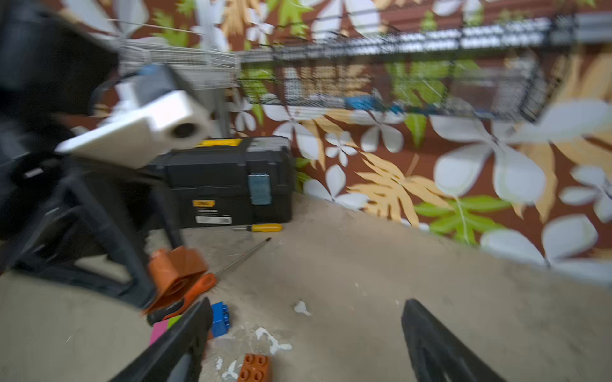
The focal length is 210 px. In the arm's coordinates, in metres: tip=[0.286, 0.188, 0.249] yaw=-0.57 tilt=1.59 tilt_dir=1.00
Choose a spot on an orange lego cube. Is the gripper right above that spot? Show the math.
Orange lego cube: at (179, 268)
Spot straight below the gripper: below the image
Error right in the image ≈ -0.081 m
Error up in the image ≈ 0.038 m
Image right, in the arm's axes = (cos(yaw), sin(yaw)) = (cos(-0.57), sin(-0.57)) = (0.842, -0.540)
Image up, in the arm's axes = (-sin(yaw), cos(yaw)) = (0.540, 0.842)
Move = error right * image right + error up * image up = -0.081 * (0.842, -0.540) + 0.038 * (0.540, 0.842) = (-0.048, 0.076) m
New position = tip + move = (0.286, 0.188) + (-0.048, 0.076) = (0.238, 0.264) m
Distance to move = sqrt((-0.048)^2 + 0.076^2) = 0.090 m
Lined up (within 0.02 m)? 0.090 >= 0.02, so no
